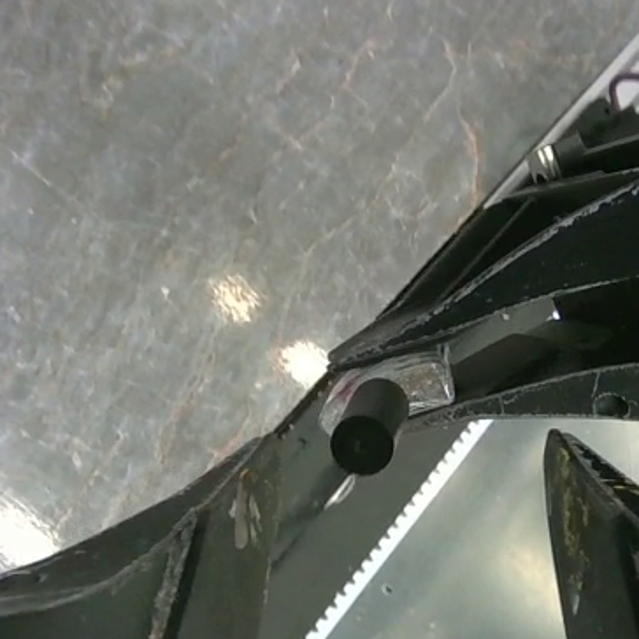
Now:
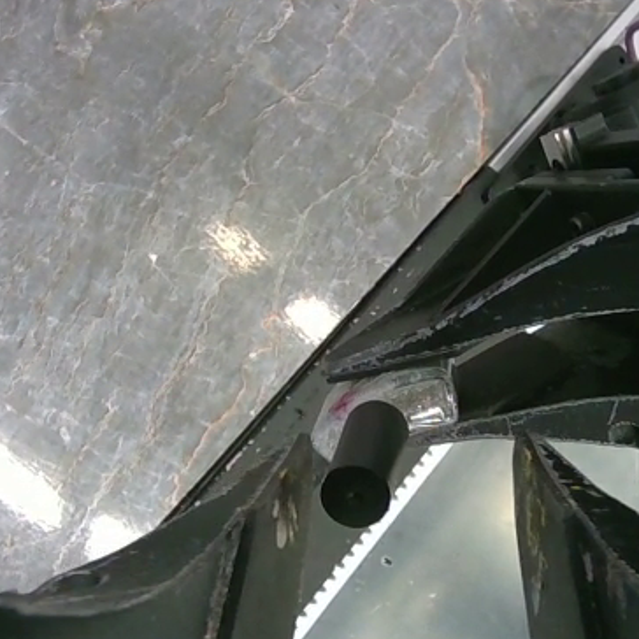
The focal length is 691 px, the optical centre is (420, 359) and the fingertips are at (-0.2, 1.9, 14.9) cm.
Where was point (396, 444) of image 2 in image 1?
[398, 406]
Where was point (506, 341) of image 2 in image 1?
[501, 340]
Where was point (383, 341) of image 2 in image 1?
[385, 331]
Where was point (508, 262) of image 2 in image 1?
[497, 254]
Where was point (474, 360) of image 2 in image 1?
[472, 357]
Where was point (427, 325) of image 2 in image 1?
[425, 312]
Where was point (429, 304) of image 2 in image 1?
[427, 303]
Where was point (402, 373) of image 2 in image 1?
[403, 357]
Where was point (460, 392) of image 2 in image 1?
[456, 377]
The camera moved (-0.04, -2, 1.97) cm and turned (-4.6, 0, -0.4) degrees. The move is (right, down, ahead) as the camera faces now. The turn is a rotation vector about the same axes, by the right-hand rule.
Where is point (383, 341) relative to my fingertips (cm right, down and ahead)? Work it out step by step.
Match in image 1: (385, 331)
Lens distortion: small
With the camera's turn undone = (385, 331) rotated by (4.6, 0, 0.4) degrees = (385, 275)
Disparity in y = 275 - 341 = -66 px
Pixels from centre = 275 - 359 = -84 px
Depth = (focal length · move down - pixels from centre · move ahead) / disparity = (691 · (-2) - (-84) · 1.97) / (-66) = (-1382 - (-165.48)) / (-66) = -1216.52 / (-66) = 18.4 cm
Right of the camera = (x - centre x) · depth / focal length = (383 - 420) · 18.4 / 691 = -1.0 cm
Down from the camera = (y - centre y) · depth / focal length = (341 - 359) · 18.4 / 691 = -0.5 cm
Offset = (right, down, depth) - fingertips = (-1.0, -0.5, 18.4) - (-0.2, 1.9, 14.9) = (-0.8, -2.4, 3.5) cm
Would closing now pinch that exact spot? no
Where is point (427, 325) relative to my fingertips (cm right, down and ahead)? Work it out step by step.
Match in image 1: (425, 312)
Lens distortion: small
With the camera's turn undone = (425, 312) rotated by (4.6, 0, 0.4) degrees = (426, 256)
Disparity in y = 256 - 325 = -69 px
Pixels from centre = 256 - 359 = -103 px
Depth = (focal length · move down - pixels from centre · move ahead) / disparity = (691 · (-2) - (-103) · 1.97) / (-69) = (-1382 - (-202.91)) / (-69) = -1179.09 / (-69) = 17.1 cm
Right of the camera = (x - centre x) · depth / focal length = (427 - 420) · 17.1 / 691 = 0.2 cm
Down from the camera = (y - centre y) · depth / focal length = (325 - 359) · 17.1 / 691 = -0.8 cm
Offset = (right, down, depth) - fingertips = (0.2, -0.8, 17.1) - (-0.2, 1.9, 14.9) = (0.4, -2.7, 2.2) cm
Would closing now pinch that exact spot? no
